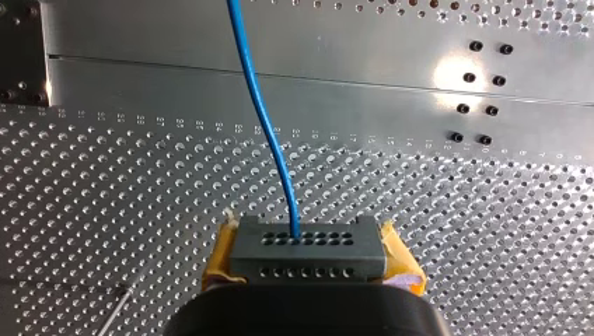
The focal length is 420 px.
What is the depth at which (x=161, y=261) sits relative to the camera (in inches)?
19.09

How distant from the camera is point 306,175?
453mm

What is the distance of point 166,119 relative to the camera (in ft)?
1.421

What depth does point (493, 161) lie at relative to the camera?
0.448 m

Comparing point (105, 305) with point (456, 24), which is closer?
point (456, 24)

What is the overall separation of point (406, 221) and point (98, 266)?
35.5 cm

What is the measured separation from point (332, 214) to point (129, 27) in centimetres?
27.9

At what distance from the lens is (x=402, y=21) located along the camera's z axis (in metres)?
0.405

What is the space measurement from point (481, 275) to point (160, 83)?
16.21 inches

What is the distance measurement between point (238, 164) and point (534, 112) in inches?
12.17

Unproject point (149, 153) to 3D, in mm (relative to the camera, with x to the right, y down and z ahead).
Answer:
(-158, -28, 445)

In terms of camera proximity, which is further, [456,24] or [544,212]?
[544,212]

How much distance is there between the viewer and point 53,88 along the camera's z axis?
0.423m

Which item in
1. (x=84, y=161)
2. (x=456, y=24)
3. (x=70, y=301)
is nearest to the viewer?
(x=456, y=24)

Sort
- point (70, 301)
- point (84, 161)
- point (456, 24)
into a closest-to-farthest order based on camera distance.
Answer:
1. point (456, 24)
2. point (84, 161)
3. point (70, 301)

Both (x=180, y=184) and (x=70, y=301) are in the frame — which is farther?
(x=70, y=301)

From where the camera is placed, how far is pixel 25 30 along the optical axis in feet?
1.320

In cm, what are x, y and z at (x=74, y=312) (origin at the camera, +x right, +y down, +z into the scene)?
(-26.6, 15.8, 50.4)

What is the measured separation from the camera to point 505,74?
420 mm

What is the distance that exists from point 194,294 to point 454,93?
36.5cm

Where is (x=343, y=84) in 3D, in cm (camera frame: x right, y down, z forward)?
(4.5, -9.5, 42.3)

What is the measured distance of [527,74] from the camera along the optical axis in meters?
0.420

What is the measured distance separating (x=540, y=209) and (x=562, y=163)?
2.15 inches
